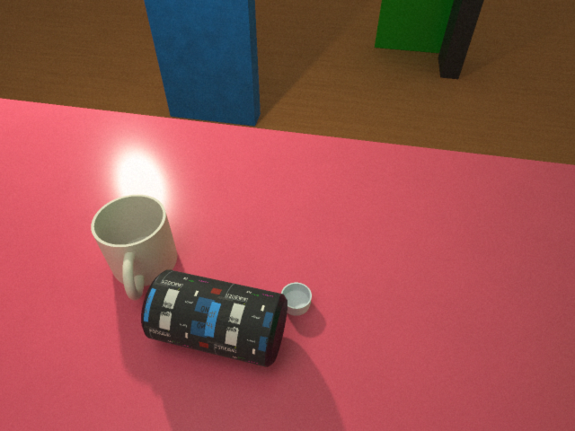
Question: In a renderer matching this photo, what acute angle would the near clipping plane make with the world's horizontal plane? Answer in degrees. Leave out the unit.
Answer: 44

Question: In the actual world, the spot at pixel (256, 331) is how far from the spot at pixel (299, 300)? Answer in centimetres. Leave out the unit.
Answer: 9

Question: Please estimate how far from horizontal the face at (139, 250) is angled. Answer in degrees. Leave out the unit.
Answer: 90

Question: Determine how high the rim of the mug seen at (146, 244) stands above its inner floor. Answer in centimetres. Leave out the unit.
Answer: 7

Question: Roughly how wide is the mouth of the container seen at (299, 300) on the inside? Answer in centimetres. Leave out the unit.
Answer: 3

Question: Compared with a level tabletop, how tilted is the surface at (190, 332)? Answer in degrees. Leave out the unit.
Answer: 61

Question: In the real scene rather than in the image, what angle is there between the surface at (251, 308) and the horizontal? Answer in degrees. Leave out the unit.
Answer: 4

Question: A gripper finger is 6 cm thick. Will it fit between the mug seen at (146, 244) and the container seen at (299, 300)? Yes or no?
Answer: Yes

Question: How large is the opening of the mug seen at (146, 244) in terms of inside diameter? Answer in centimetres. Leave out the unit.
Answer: 7

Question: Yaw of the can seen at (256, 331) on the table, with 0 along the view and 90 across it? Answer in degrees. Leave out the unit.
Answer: 76

